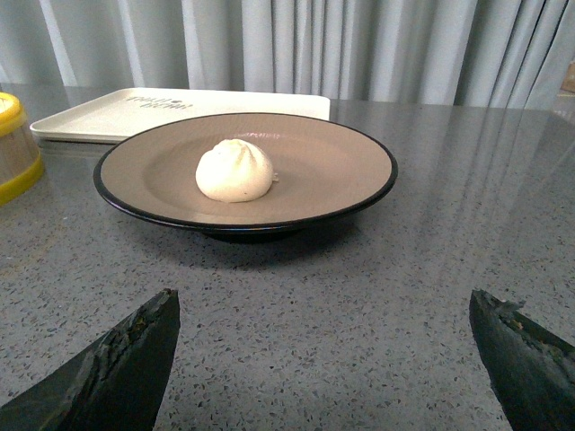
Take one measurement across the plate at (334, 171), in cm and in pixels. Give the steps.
Actual size ≈ 20.4 cm
Edge pixels: (95, 185), (396, 165)
Apparent size = √((396 - 95)² + (185 - 165)²) = 302 px
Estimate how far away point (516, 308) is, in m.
0.206
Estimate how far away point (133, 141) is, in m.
0.298
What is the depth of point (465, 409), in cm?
15.2
